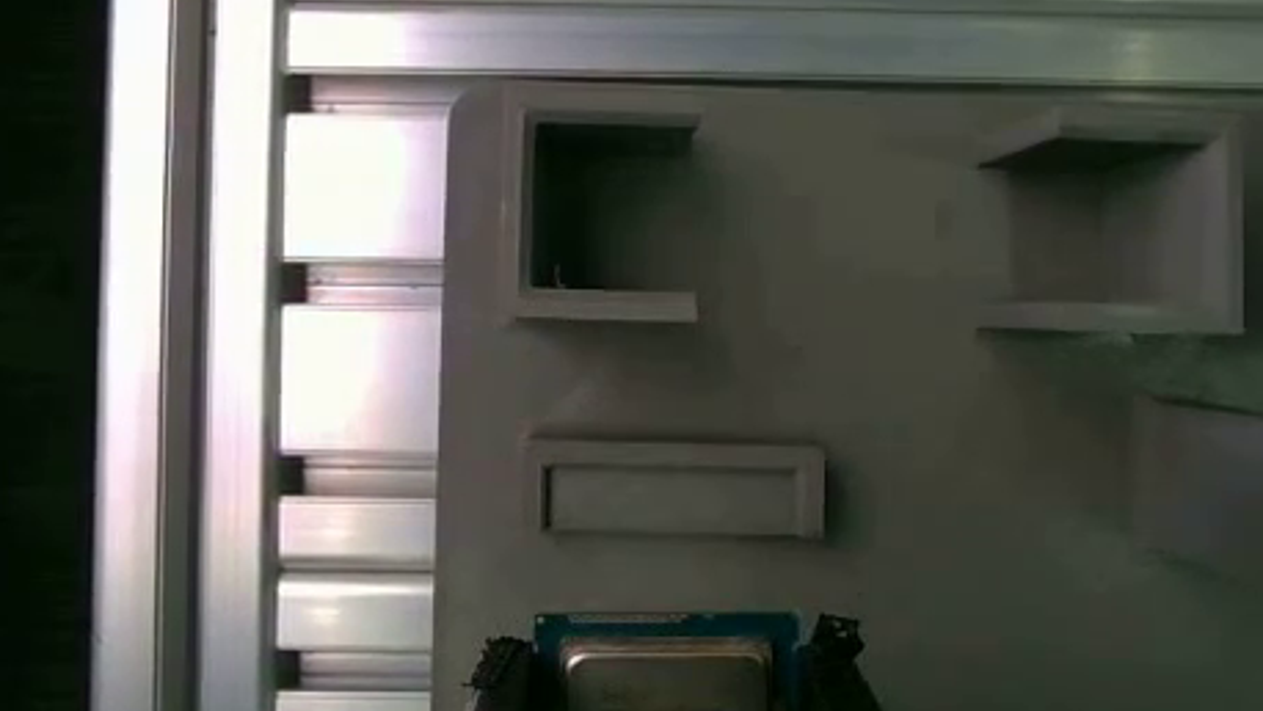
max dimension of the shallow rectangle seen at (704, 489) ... 5.5 centimetres
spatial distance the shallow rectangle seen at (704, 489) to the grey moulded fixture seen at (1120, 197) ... 10.1 centimetres
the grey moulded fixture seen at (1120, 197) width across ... 4.6 centimetres
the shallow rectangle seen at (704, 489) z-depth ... 21.2 centimetres
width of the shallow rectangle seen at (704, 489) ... 1.8 centimetres
